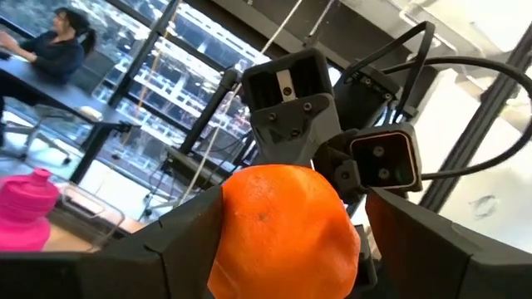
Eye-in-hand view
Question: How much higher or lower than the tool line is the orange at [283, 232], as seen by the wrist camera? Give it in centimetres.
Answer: 0.3 cm down.

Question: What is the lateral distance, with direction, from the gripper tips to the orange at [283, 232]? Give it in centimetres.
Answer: About 0.5 cm to the left, I think.

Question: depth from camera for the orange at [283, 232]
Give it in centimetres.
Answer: About 9.3 cm.

